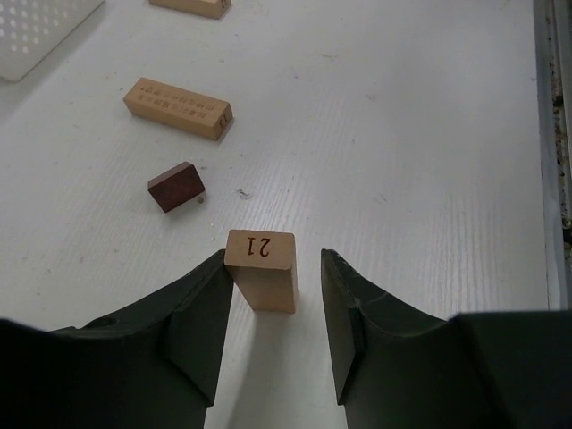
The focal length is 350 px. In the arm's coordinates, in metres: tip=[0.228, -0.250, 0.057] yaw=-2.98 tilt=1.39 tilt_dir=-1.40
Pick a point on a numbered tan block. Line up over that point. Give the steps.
Numbered tan block: pixel (259, 256)
Going straight down, the gripper lands at: (274, 257)
Offset right in the picture ≈ -0.003 m
Offset up in the picture ≈ -0.009 m
Picture right, in the arm's axes = (cos(yaw), sin(yaw)) = (cos(-2.98), sin(-2.98)) = (-0.987, -0.161)
Picture up, in the arm's axes = (-sin(yaw), cos(yaw)) = (0.161, -0.987)
Move = offset right × picture right + offset up × picture up = -0.003 × (-0.987, -0.161) + (-0.009) × (0.161, -0.987) = (0.002, 0.009) m
New position = tip + move = (0.228, -0.250) + (0.002, 0.009) = (0.230, -0.241) m
Length of the move = √(0.002² + 0.009²) = 0.009 m
Lined up before moving (within 0.02 m)? 0.009 < 0.02, so yes
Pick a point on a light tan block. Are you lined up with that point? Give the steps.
Light tan block: pixel (167, 105)
Going straight down, the gripper lands at: (274, 257)
Offset right in the picture ≈ -0.081 m
Offset up in the picture ≈ 0.130 m
Picture right, in the arm's axes = (cos(yaw), sin(yaw)) = (cos(-2.98), sin(-2.98)) = (-0.987, -0.161)
Picture up, in the arm's axes = (-sin(yaw), cos(yaw)) = (0.161, -0.987)
Move = offset right × picture right + offset up × picture up = -0.081 × (-0.987, -0.161) + 0.130 × (0.161, -0.987) = (0.101, -0.115) m
New position = tip + move = (0.228, -0.250) + (0.101, -0.115) = (0.329, -0.365) m
Length of the move = √(0.101² + (-0.115)²) = 0.153 m
Lined up (within 0.02 m)? 0.153 ≥ 0.02, so no
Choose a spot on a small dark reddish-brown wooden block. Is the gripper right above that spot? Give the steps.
Small dark reddish-brown wooden block: pixel (180, 183)
Going straight down, the gripper lands at: (274, 257)
Offset right in the picture ≈ -0.062 m
Offset up in the picture ≈ 0.063 m
Picture right, in the arm's axes = (cos(yaw), sin(yaw)) = (cos(-2.98), sin(-2.98)) = (-0.987, -0.161)
Picture up, in the arm's axes = (-sin(yaw), cos(yaw)) = (0.161, -0.987)
Move = offset right × picture right + offset up × picture up = -0.062 × (-0.987, -0.161) + 0.063 × (0.161, -0.987) = (0.071, -0.052) m
New position = tip + move = (0.228, -0.250) + (0.071, -0.052) = (0.299, -0.302) m
Length of the move = √(0.071² + (-0.052)²) = 0.088 m
Lined up (within 0.02 m)? 0.088 ≥ 0.02, so no
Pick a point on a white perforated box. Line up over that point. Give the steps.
White perforated box: pixel (34, 26)
Going straight down, the gripper lands at: (274, 257)
Offset right in the picture ≈ -0.198 m
Offset up in the picture ≈ 0.211 m
Picture right, in the arm's axes = (cos(yaw), sin(yaw)) = (cos(-2.98), sin(-2.98)) = (-0.987, -0.161)
Picture up, in the arm's axes = (-sin(yaw), cos(yaw)) = (0.161, -0.987)
Move = offset right × picture right + offset up × picture up = -0.198 × (-0.987, -0.161) + 0.211 × (0.161, -0.987) = (0.229, -0.176) m
New position = tip + move = (0.228, -0.250) + (0.229, -0.176) = (0.457, -0.426) m
Length of the move = √(0.229² + (-0.176)²) = 0.289 m
Lined up before moving (within 0.02 m)? 0.289 ≥ 0.02, so no
